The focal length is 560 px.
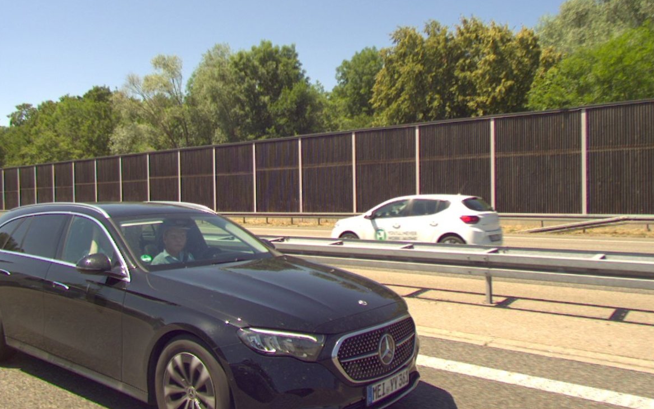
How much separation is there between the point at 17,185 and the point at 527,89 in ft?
173

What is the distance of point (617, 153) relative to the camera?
25.0 m

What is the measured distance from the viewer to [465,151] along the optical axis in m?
28.8

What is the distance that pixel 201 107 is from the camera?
194 ft

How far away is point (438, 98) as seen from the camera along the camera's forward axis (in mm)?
30307

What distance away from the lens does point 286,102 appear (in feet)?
172

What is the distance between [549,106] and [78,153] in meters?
54.2

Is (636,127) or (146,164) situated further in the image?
(146,164)

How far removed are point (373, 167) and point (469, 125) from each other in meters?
5.85

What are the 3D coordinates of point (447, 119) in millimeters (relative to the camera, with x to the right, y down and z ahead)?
(6110, -4272, 29345)

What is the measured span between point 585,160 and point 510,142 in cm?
332

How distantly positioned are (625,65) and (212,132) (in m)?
44.3

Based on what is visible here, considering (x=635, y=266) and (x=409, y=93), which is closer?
(x=635, y=266)

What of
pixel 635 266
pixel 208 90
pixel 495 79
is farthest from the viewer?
pixel 208 90

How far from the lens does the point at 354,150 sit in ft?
107

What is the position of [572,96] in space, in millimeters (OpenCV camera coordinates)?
(10921, -4729, 26217)

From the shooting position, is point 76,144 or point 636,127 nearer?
point 636,127

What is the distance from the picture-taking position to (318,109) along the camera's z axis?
54.9 metres

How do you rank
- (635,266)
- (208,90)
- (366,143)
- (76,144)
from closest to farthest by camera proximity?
(635,266) < (366,143) < (208,90) < (76,144)

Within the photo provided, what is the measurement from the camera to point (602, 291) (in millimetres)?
8426

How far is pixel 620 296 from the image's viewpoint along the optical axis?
7.93 meters

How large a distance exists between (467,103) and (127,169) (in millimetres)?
28681

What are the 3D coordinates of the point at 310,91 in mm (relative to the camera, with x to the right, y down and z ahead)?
(-1645, -10520, 53370)
